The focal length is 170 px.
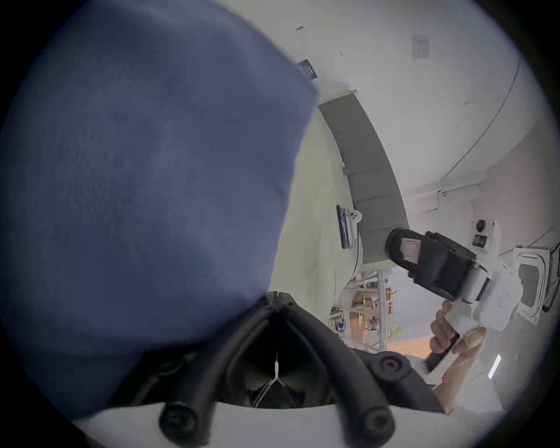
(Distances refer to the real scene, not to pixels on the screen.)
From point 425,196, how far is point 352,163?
472.2 centimetres

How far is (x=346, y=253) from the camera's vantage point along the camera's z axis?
543 millimetres

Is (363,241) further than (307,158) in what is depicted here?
Yes

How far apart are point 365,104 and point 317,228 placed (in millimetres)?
1433

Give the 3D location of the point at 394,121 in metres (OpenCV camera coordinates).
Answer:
(1.168, -1.059, 1.205)

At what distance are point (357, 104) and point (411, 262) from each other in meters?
1.188

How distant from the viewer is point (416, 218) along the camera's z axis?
3731mm

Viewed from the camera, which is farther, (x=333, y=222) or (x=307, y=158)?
(x=333, y=222)

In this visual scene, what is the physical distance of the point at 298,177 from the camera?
0.880 ft

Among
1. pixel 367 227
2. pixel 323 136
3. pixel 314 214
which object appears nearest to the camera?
pixel 314 214

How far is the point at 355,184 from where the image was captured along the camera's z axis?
0.816m

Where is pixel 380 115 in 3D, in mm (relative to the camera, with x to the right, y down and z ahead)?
(945, -1041, 1156)

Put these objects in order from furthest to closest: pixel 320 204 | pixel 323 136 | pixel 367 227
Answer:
pixel 367 227 → pixel 323 136 → pixel 320 204

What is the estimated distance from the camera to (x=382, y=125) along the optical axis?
129.1 centimetres

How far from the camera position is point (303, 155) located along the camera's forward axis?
1.019 ft

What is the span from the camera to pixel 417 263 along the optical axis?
0.114 meters

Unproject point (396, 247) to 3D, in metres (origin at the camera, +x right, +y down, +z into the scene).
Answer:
(0.111, 0.021, 0.131)

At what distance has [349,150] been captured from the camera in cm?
84.4

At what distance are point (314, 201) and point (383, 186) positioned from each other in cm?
66.1

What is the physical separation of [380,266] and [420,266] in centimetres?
75.8

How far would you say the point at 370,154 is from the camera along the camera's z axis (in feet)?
2.594

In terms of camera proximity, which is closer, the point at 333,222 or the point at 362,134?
the point at 333,222

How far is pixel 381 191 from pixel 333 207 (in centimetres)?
49.1
